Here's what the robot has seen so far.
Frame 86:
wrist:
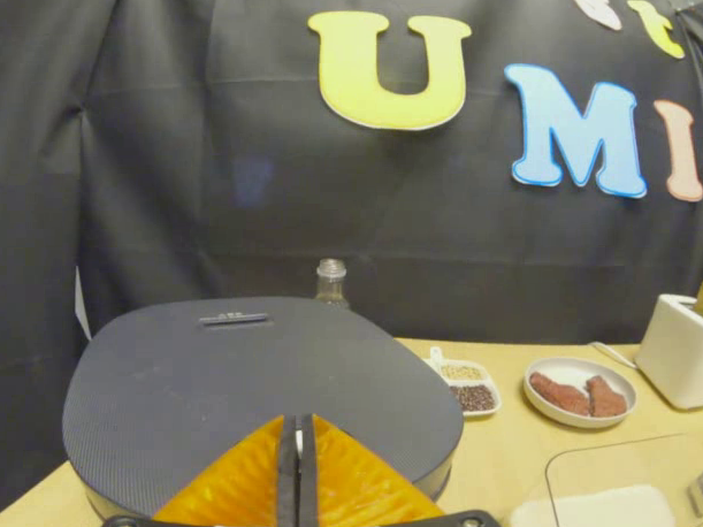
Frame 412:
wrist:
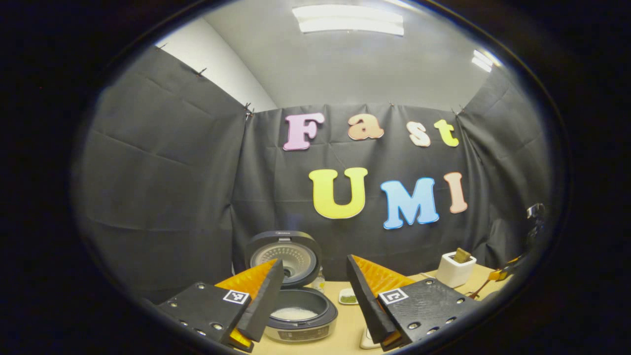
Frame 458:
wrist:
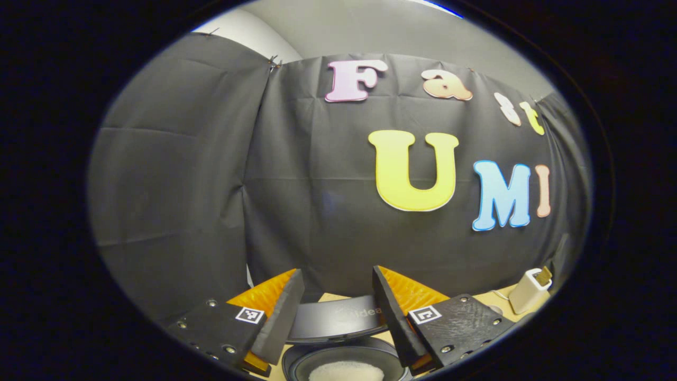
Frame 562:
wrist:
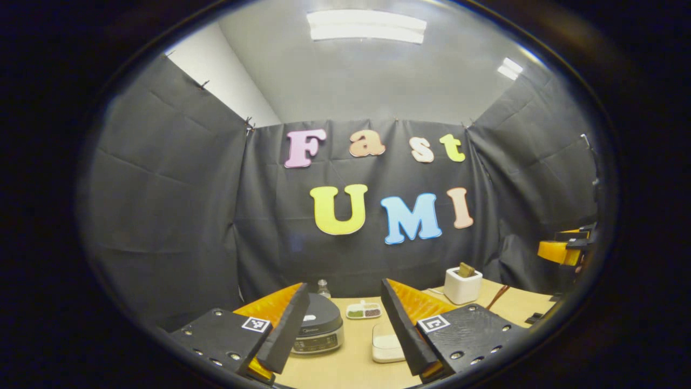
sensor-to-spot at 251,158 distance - 109.5 cm
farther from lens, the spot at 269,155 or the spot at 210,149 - the spot at 269,155
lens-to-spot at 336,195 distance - 100.9 cm
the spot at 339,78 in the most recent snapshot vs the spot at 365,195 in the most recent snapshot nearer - the spot at 365,195 in the most recent snapshot
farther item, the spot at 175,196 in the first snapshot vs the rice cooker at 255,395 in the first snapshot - the spot at 175,196 in the first snapshot
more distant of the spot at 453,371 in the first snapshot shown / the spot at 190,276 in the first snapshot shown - the spot at 190,276 in the first snapshot shown
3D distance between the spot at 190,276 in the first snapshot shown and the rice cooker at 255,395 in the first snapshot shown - 54.3 cm
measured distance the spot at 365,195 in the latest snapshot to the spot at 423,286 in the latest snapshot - 72.6 cm
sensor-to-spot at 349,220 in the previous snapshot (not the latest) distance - 55.3 cm
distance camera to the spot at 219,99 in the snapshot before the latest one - 45.4 cm
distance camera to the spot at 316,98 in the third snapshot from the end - 243.9 cm
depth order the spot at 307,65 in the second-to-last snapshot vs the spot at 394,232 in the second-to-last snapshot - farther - the spot at 307,65 in the second-to-last snapshot
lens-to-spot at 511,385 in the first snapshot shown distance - 53.0 cm
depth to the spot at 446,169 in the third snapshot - 49.7 cm
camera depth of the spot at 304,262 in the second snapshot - 44.6 cm
